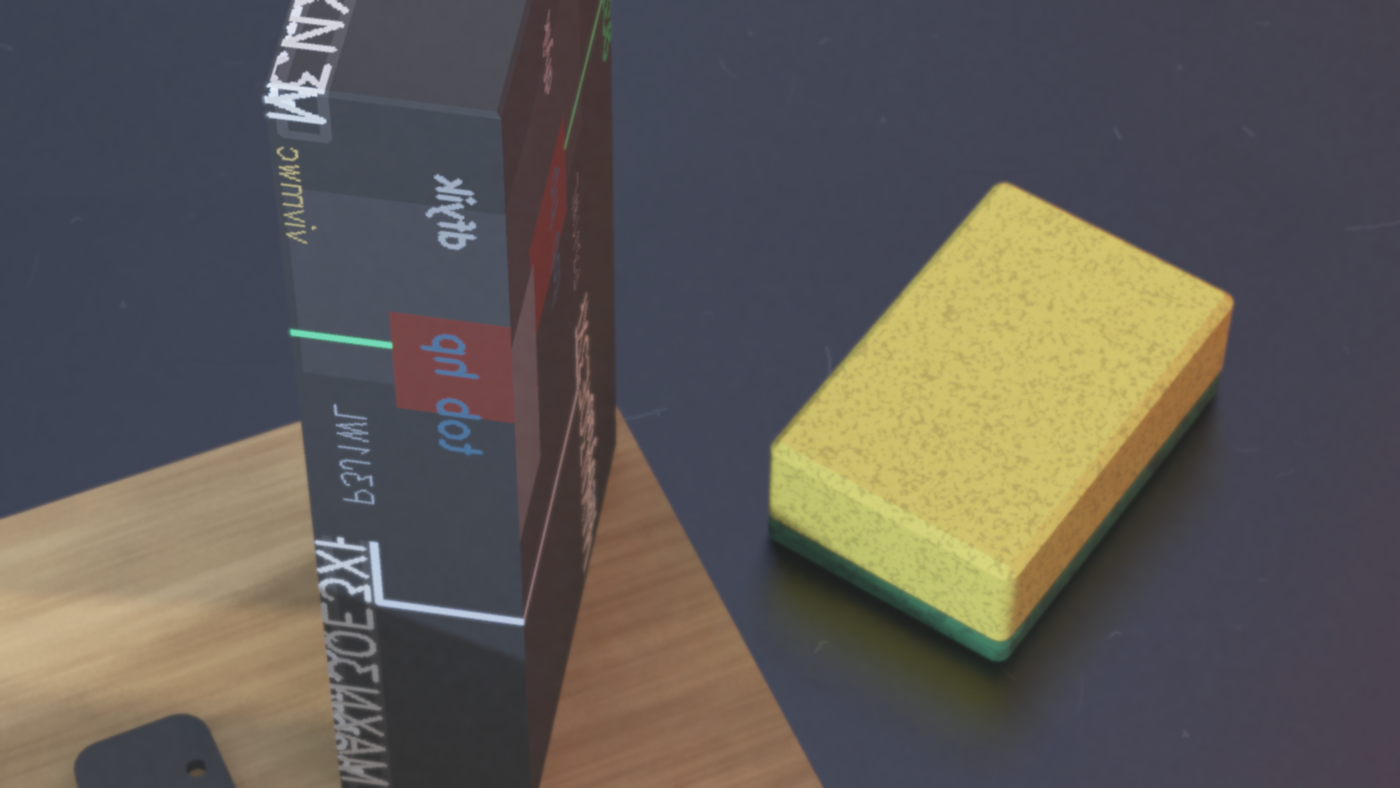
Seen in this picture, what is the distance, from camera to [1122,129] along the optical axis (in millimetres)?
885

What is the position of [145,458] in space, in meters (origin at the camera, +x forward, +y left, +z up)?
(0.826, 0.113, -0.013)

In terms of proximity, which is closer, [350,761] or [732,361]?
[350,761]

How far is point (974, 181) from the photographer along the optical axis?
0.875 meters

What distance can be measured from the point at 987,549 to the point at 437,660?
0.370 feet

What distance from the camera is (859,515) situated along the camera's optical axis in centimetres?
78.8

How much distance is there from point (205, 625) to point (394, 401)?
139mm

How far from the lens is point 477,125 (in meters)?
0.619

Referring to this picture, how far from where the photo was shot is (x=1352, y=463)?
828mm

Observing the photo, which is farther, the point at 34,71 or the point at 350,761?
the point at 34,71

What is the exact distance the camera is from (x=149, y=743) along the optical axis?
778 mm

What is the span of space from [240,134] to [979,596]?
0.681 feet

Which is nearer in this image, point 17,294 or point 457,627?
point 457,627

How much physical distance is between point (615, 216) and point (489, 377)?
0.673ft

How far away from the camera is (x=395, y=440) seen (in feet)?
2.245

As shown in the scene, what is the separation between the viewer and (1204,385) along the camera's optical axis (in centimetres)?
82.7

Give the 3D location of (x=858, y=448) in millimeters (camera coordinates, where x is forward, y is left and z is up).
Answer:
(791, -31, -11)
